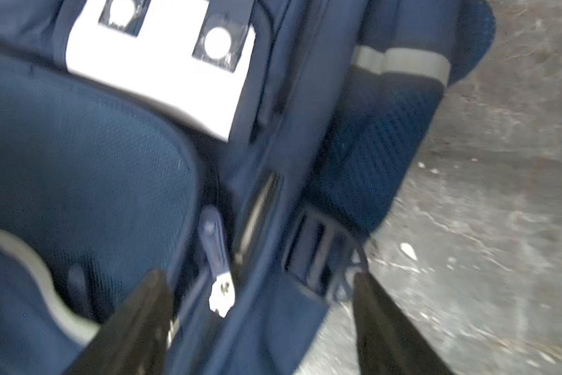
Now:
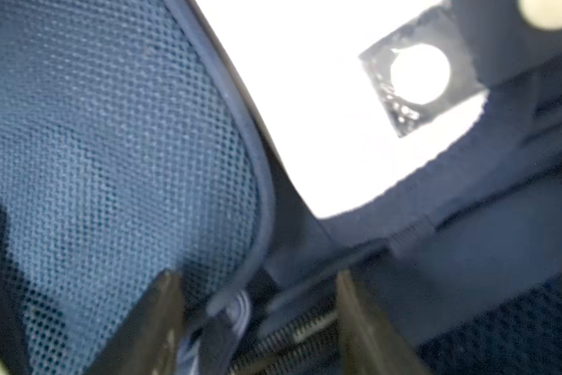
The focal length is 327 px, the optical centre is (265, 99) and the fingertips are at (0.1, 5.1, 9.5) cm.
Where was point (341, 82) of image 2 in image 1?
[194, 71]
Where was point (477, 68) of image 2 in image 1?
[236, 22]
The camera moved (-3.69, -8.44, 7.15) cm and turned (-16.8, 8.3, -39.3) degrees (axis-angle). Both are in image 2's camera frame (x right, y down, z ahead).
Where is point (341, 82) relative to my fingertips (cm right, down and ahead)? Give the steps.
Match in image 1: (194, 71)
Lens distortion: small
With the camera's turn undone = (194, 71) rotated by (16.8, -8.3, 39.3) degrees = (211, -89)
Shift in y = -89 - 82 = -171 px
Pixels from centre = -89 - 99 = -188 px
Depth = (focal length * move down - pixels from centre * move ahead) / shift = (327 * (-8.44) - (-188) * 7.15) / (-171) = (-2759.88 - (-1344.2)) / (-171) = -1415.68 / (-171) = 8.3 cm
Right of the camera = (x - centre x) * depth / focal length = (341 - 265) * 8.3 / 327 = 1.9 cm
Down from the camera = (y - centre y) * depth / focal length = (82 - 99) * 8.3 / 327 = -0.4 cm
Offset = (right, down, depth) - fingertips = (1.9, -0.4, 8.3) - (0.1, 5.1, 9.5) = (1.8, -5.5, -1.2) cm
Between the fingers? no
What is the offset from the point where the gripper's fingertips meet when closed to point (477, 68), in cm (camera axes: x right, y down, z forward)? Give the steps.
Match in image 1: (236, 22)
Lens distortion: small
With the camera's turn undone = (236, 22) rotated by (16.8, -8.3, 39.3) degrees = (283, -102)
Shift in x = 283 - 477 = -194 px
Pixels from centre = 283 - 265 = 18 px
Depth = (focal length * move right - pixels from centre * move ahead) / shift = (327 * (-3.69) - 18 * 7.15) / (-194) = (-1206.63 - 128.7) / (-194) = -1335.33 / (-194) = 6.9 cm
Right of the camera = (x - centre x) * depth / focal length = (477 - 265) * 6.9 / 327 = 4.5 cm
Down from the camera = (y - centre y) * depth / focal length = (68 - 99) * 6.9 / 327 = -0.7 cm
Offset = (right, down, depth) - fingertips = (4.5, -0.7, 6.9) - (0.1, 5.1, 9.5) = (4.4, -5.8, -2.6) cm
Between the fingers? no
